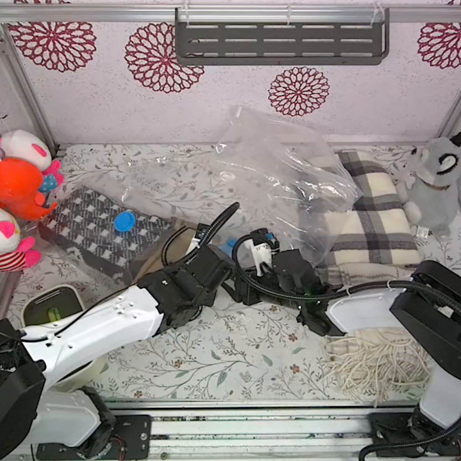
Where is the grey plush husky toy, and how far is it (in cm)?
(424, 198), 98.7 cm
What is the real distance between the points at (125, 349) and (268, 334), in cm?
30.4
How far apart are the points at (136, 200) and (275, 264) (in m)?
0.512
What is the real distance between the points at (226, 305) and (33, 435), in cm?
47.3
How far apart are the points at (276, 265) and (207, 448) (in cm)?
36.0
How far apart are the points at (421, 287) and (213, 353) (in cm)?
47.1
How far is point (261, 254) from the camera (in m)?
0.825
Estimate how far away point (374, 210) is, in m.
1.042
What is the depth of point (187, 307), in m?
0.605
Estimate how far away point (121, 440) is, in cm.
74.2
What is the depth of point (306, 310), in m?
0.712
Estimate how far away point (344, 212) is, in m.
1.025
